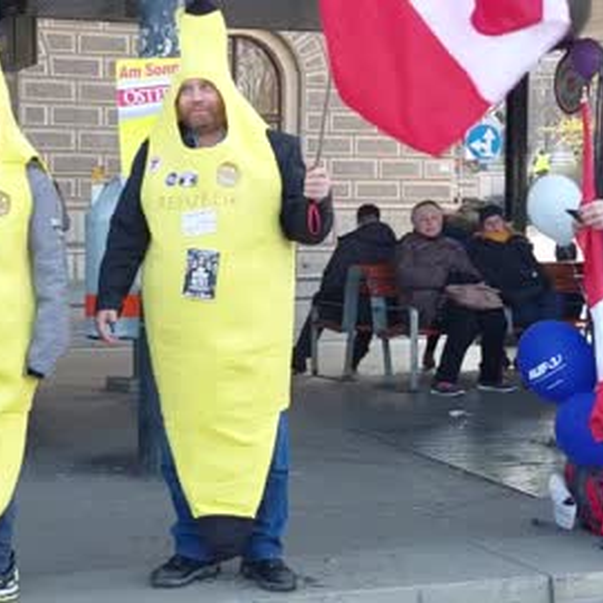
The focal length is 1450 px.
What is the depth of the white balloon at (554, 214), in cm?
594.1
